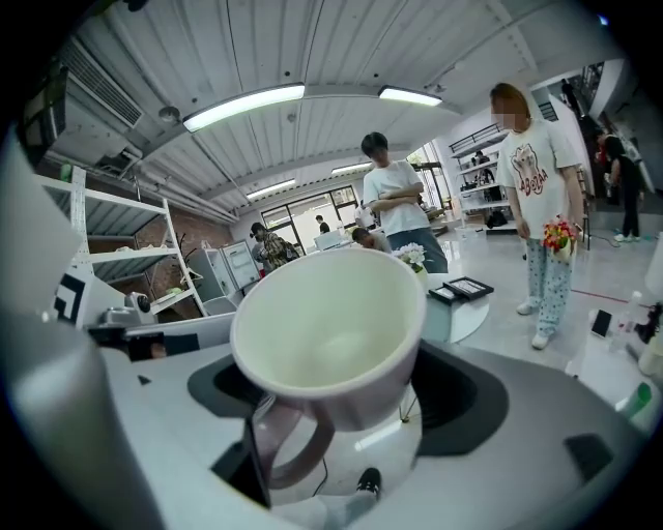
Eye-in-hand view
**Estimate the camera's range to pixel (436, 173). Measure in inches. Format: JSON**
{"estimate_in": 178.3}

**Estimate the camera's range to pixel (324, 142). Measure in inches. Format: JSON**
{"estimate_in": 107.1}

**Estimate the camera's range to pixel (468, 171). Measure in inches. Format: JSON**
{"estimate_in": 90.9}

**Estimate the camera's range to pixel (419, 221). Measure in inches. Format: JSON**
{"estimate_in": 41.0}

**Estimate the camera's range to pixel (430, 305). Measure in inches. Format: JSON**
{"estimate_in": 19.0}

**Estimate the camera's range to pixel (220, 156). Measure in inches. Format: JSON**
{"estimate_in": 74.0}

